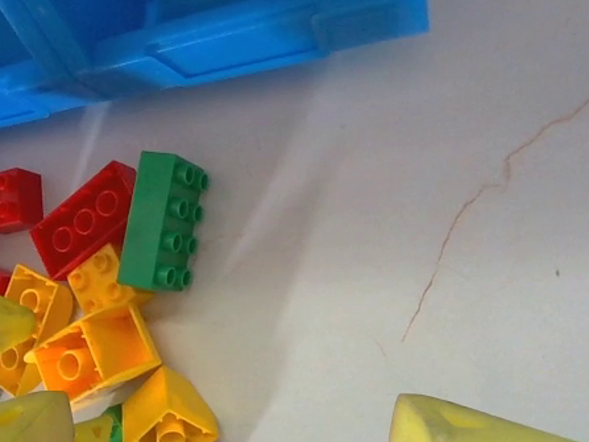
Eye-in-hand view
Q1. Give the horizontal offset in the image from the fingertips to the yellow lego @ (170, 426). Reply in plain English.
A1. The side offset from the fingertips to the yellow lego @ (170, 426) works out to 2.7 centimeters left.

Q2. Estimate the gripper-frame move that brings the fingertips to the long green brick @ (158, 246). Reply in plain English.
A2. The fingertips will meet the long green brick @ (158, 246) after a gripper-frame move of 3.3 centimeters left, 3.9 centimeters down and 13.8 centimeters forward.

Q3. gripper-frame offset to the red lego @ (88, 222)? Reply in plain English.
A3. In the end effector's own frame, reaching the red lego @ (88, 222) takes a move of 7.4 centimeters left, 4.3 centimeters down and 17.2 centimeters forward.

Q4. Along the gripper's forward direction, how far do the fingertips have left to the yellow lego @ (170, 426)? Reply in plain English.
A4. Along where the gripper points, the separation between its tips and the yellow lego @ (170, 426) is 9.9 centimeters.

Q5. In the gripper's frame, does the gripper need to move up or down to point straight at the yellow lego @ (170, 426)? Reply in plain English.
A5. For pointing at the yellow lego @ (170, 426), the required vertical shift in the end effector's frame is down.

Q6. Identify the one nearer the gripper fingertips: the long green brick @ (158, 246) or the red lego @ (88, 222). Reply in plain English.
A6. Measured against the long green brick @ (158, 246) and the red lego @ (88, 222), the gripper tips sit closer to the long green brick.

